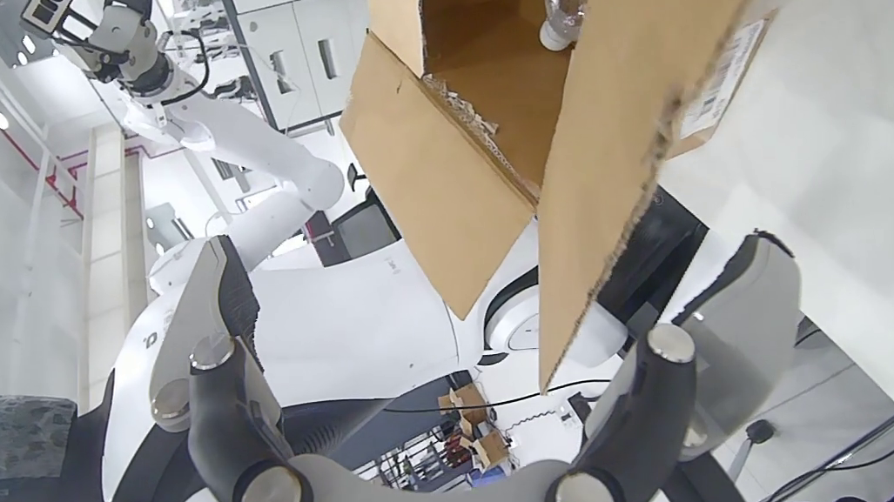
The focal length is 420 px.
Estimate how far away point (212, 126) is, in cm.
60.6
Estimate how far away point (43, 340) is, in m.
4.170
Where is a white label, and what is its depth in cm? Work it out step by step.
Pixel: (726, 81)
Edges: (690, 135), (762, 19)
Size in pixels = √((762 − 690)² + (135 − 19)²) = 137 px
True size ≈ 8.6 cm
Depth = focal length × true size ÷ size in pixels = 420 × 8.6 ÷ 137 = 26.4 cm
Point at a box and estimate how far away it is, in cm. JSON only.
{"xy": [474, 129], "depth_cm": 32.1}
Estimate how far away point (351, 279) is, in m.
0.577
